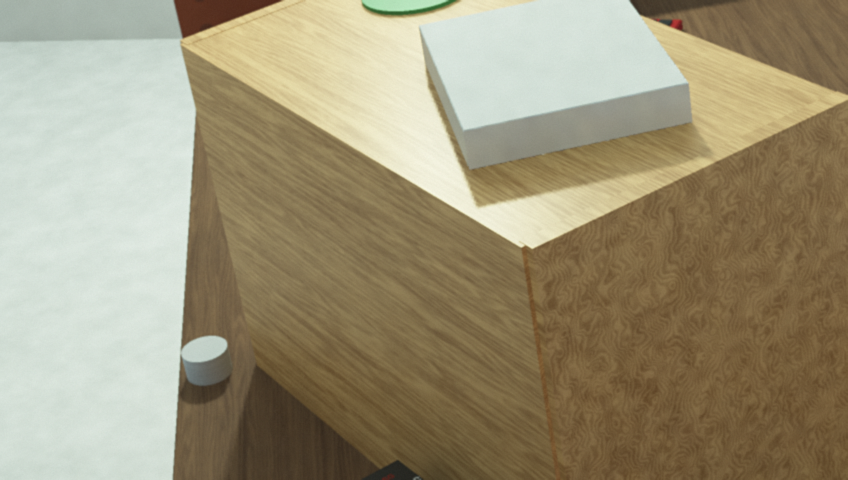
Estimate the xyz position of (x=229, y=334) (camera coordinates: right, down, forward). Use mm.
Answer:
(-189, 92, 1796)

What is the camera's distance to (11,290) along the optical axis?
11.251 feet

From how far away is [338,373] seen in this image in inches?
61.50

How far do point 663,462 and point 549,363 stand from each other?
0.494 ft

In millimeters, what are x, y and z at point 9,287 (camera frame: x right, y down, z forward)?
(-772, 88, 3441)

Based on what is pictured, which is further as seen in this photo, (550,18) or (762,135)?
(550,18)

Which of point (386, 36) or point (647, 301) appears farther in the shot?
point (386, 36)

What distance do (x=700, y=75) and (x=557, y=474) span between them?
1.043 feet

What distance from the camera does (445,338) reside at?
134.5 centimetres

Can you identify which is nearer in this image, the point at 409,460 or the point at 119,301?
the point at 409,460

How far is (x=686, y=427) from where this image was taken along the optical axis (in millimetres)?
1321

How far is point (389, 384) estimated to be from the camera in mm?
1473

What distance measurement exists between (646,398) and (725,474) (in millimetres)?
118

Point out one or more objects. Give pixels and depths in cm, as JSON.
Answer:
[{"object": "cylinder", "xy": [207, 360], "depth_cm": 171.0}]

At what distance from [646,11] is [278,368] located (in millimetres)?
854

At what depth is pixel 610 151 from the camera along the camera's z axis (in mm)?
1283

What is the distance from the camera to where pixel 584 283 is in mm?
1218

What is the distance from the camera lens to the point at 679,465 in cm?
133.1
